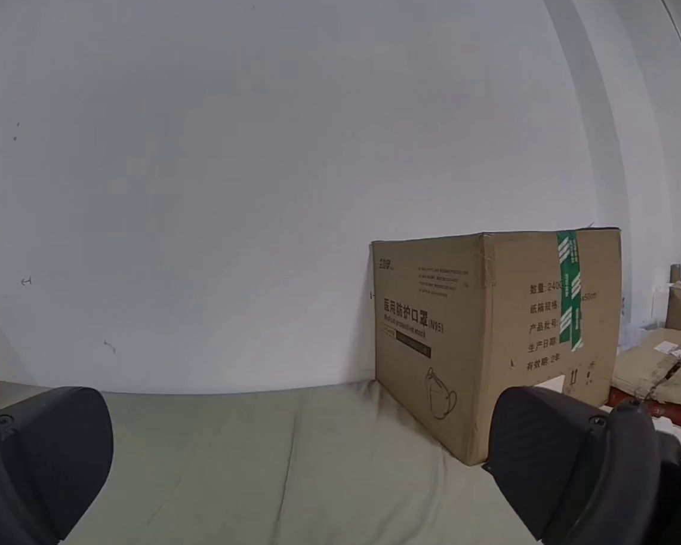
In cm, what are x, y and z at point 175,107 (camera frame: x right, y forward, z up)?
(-56.0, 97.2, 56.3)

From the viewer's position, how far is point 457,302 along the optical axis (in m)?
0.71

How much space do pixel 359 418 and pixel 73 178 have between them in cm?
120.4

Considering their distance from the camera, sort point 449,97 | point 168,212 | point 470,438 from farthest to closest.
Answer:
1. point 449,97
2. point 168,212
3. point 470,438

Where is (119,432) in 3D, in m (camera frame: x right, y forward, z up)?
(-0.560, 0.707, -0.444)

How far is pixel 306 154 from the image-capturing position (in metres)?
1.11

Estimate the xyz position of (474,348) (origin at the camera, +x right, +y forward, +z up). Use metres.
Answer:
(0.272, 0.650, -0.156)

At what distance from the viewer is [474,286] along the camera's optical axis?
647mm

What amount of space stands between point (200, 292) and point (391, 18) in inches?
52.71

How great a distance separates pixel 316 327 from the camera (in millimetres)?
1157

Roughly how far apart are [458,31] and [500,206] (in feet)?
2.71

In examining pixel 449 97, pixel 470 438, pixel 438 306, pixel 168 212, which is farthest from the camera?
pixel 449 97

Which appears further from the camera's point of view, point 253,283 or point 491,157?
point 491,157

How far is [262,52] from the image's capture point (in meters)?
1.04

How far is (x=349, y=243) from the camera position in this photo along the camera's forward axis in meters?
1.17

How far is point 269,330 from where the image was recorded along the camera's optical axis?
3.649 ft

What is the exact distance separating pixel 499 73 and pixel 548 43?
23.42 inches

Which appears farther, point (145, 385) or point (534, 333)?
point (145, 385)

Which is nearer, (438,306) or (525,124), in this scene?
(438,306)

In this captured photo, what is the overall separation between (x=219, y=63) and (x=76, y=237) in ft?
2.65

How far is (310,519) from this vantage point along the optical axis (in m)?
0.50

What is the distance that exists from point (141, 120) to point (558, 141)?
1891 millimetres

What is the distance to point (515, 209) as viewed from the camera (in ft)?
4.48
